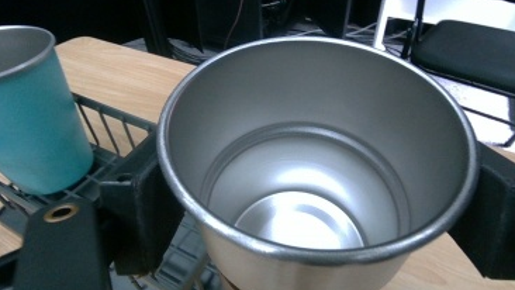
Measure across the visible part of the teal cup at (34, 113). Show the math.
Real span ≈ 12.8 cm
Endpoints: (34, 27), (34, 193)
Span in pixels = 193 - 27 = 166 px
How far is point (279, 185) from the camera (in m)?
0.134
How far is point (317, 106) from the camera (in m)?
0.116
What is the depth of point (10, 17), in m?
1.059
